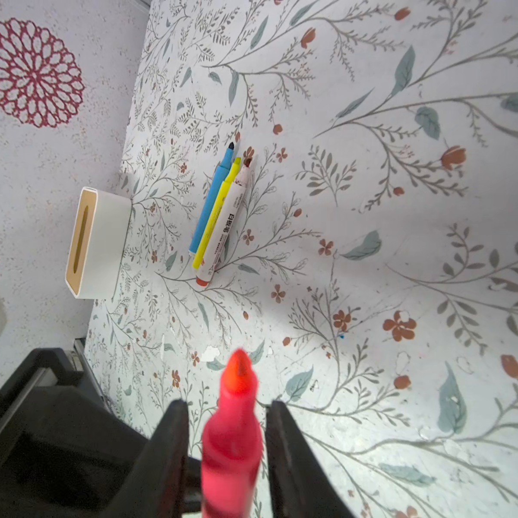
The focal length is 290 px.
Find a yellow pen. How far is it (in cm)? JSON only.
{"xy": [237, 162], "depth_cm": 29.3}
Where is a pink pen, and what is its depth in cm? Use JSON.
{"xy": [231, 502], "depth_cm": 7.5}
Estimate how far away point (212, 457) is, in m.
0.070
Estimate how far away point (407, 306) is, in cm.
16.9
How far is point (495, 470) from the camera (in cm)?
13.3
